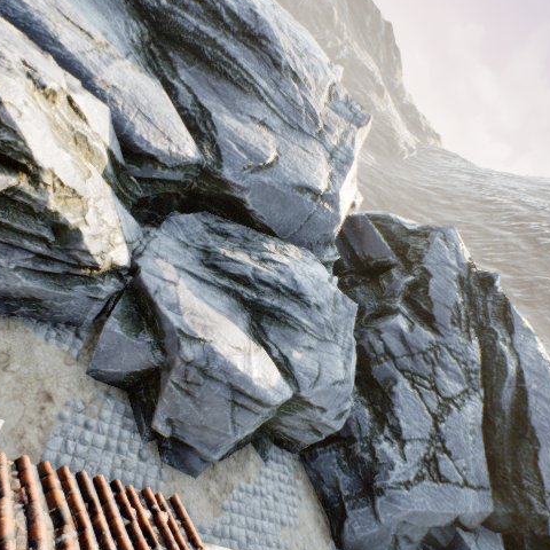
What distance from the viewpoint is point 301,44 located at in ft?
50.4

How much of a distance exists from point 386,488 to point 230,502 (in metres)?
4.55

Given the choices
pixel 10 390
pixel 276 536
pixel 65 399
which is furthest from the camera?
pixel 276 536

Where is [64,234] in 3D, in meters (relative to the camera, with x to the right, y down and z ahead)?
(-3.85, -0.74, 6.56)

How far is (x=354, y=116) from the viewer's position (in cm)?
1598

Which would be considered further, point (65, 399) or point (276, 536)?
point (276, 536)

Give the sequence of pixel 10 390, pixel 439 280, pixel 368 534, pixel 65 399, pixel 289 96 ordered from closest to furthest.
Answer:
pixel 10 390, pixel 65 399, pixel 368 534, pixel 289 96, pixel 439 280

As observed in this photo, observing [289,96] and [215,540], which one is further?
[289,96]

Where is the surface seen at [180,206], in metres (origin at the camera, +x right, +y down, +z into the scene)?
(-2.85, -2.03, 10.90)

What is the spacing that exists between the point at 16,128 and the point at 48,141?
1.90ft

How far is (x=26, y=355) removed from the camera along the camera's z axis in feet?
21.6

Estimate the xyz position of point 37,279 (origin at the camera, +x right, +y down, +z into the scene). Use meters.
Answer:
(-4.43, 0.08, 6.66)

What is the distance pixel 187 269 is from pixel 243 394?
328 cm

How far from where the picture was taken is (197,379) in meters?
7.30

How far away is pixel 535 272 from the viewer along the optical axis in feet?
236

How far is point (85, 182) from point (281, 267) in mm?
5476

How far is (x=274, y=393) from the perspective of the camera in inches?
308

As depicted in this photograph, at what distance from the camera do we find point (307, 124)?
530 inches

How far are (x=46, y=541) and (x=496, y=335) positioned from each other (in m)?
15.9

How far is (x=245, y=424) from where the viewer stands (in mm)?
7732

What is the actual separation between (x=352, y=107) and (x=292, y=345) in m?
11.8

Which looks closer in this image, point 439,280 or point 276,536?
point 276,536

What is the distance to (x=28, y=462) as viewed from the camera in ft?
10.3
